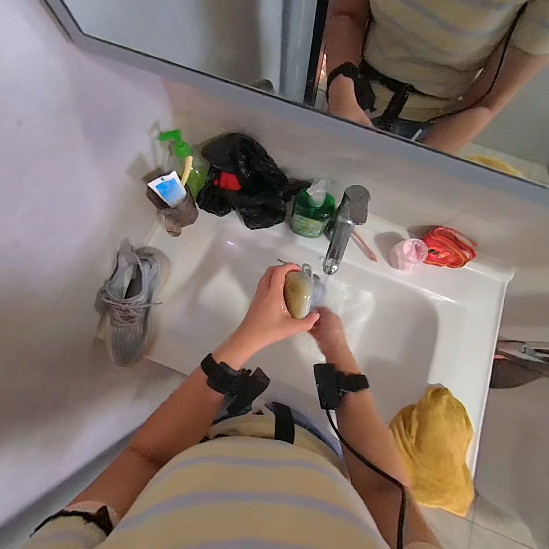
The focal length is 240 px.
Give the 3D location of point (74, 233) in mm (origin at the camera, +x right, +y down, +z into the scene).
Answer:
(-309, -63, 372)

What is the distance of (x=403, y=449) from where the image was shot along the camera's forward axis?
0.45m

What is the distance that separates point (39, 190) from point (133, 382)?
0.61 metres

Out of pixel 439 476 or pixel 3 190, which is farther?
pixel 439 476

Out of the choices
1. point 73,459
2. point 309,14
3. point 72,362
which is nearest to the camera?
point 72,362

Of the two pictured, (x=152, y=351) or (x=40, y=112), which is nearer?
(x=40, y=112)

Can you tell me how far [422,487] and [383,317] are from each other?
31.8 cm

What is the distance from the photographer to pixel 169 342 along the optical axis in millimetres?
530

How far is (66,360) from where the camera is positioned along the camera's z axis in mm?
471

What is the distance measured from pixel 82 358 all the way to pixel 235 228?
443mm

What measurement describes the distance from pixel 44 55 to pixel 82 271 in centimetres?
29.1

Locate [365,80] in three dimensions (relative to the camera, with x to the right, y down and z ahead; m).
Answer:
(0.200, -0.426, 0.529)

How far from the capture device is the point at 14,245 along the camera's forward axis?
11.89 inches

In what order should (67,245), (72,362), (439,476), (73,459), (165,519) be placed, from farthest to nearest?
1. (73,459)
2. (72,362)
3. (439,476)
4. (67,245)
5. (165,519)

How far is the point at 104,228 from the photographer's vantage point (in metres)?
0.43

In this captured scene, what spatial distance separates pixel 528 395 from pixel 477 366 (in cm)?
74.5

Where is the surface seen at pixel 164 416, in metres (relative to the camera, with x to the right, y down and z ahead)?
(-0.143, 0.185, 0.314)

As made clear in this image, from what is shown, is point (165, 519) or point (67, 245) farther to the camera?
point (67, 245)

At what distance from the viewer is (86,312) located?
47.1cm

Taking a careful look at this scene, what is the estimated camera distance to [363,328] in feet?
2.05

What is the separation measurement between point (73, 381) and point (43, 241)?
1.122 feet

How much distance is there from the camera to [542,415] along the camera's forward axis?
87.3 centimetres

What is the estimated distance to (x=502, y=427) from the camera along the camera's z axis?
102.1 cm
